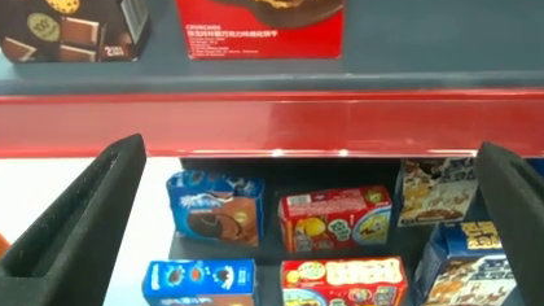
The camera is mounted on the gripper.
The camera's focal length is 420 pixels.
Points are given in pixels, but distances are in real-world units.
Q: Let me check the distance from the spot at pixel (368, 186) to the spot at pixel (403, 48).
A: 15.2 in
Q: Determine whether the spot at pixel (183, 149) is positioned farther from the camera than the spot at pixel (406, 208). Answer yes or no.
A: no
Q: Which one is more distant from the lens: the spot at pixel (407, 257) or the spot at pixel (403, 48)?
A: the spot at pixel (407, 257)
